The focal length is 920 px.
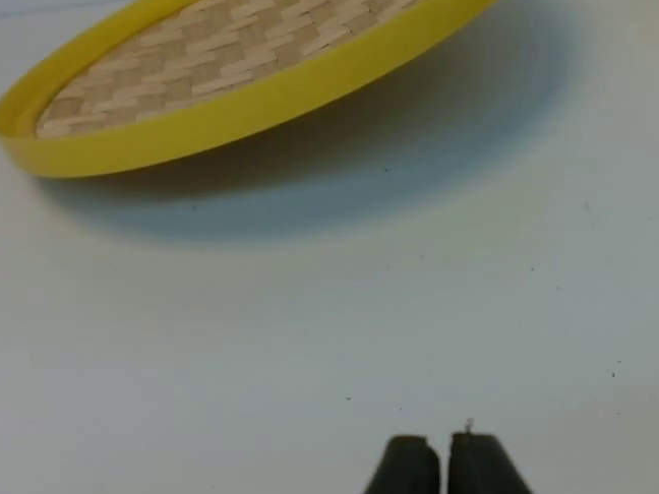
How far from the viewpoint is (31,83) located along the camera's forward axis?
18.59 inches

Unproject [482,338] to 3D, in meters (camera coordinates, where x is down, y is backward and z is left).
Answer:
(0.032, -0.313, -0.053)

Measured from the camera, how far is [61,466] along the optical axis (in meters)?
0.30

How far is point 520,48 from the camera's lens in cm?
46.2

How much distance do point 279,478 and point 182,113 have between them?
13.0 centimetres

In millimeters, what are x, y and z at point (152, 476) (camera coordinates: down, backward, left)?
(72, -293, 55)

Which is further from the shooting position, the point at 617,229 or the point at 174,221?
the point at 174,221

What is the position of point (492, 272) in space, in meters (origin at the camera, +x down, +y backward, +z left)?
(0.010, -0.338, -0.061)

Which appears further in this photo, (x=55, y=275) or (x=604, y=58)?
(x=604, y=58)

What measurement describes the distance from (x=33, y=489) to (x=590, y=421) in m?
0.18

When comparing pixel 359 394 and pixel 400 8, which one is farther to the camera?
pixel 400 8

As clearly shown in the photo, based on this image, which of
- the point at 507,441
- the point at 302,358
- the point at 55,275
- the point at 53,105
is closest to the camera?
the point at 507,441

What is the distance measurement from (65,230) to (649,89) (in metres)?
0.27

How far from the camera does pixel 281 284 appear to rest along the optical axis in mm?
353

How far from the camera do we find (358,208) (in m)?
0.38

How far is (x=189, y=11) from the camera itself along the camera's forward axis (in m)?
0.52

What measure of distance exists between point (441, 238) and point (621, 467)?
12.4 centimetres

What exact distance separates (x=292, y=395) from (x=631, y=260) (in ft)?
0.44

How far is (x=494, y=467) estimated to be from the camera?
0.337ft

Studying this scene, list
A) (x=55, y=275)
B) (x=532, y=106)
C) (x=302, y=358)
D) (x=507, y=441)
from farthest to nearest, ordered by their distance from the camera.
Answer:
(x=532, y=106), (x=55, y=275), (x=302, y=358), (x=507, y=441)

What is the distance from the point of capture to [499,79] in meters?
0.44

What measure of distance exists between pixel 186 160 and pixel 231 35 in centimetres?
9.3

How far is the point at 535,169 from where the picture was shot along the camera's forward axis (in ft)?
1.26
